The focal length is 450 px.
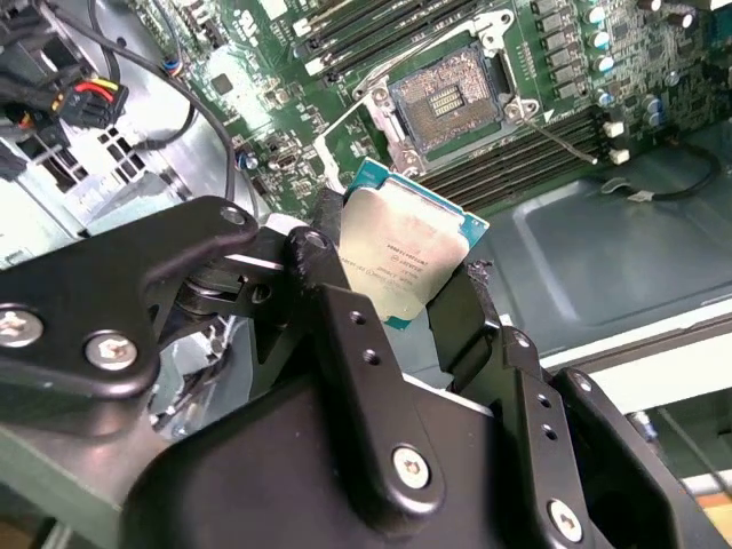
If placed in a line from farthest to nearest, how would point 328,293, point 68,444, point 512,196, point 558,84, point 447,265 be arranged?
point 512,196, point 558,84, point 447,265, point 328,293, point 68,444

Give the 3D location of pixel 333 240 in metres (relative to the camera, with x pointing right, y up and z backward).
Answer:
(-0.008, 0.008, -0.119)

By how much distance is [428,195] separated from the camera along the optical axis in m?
0.14

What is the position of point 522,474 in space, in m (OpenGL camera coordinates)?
(0.026, -0.033, -0.074)

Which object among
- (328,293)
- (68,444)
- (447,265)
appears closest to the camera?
(68,444)

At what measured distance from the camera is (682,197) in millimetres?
259

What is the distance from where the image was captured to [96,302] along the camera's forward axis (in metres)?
0.07

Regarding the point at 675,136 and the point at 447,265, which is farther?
the point at 675,136

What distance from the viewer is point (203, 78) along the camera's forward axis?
280 mm

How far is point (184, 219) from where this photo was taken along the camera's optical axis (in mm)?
94

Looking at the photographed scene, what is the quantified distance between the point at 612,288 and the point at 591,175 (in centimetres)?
10.8

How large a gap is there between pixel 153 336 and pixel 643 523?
0.309 ft

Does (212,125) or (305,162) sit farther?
(305,162)

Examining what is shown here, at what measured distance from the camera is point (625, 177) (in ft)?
0.97

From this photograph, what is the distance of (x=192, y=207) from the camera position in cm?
9.8

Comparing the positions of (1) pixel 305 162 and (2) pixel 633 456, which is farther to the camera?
(1) pixel 305 162

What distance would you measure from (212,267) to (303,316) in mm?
25

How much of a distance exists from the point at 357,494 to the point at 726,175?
295 millimetres

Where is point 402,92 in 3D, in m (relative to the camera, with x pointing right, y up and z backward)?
(0.023, 0.111, -0.279)

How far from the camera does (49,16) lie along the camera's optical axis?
0.747 ft

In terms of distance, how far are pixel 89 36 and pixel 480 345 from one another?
0.871 feet

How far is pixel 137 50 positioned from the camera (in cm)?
28.0

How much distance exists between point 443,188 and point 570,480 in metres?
0.26
